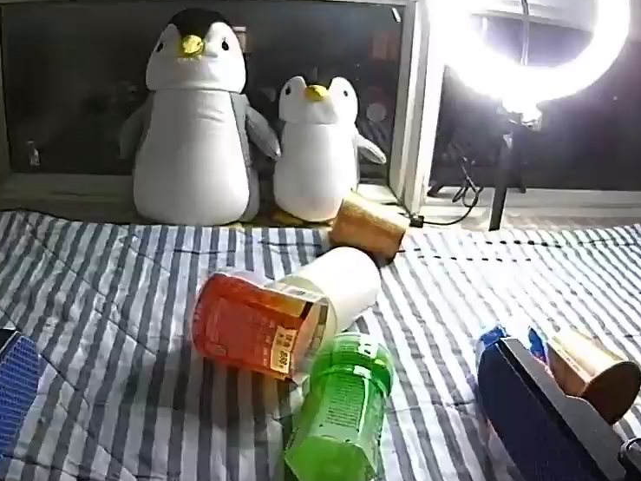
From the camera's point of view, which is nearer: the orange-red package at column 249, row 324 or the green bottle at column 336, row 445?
The green bottle, I think.
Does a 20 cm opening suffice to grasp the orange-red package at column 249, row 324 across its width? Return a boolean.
true
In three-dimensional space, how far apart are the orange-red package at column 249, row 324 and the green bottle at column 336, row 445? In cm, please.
I get 13.4 cm.
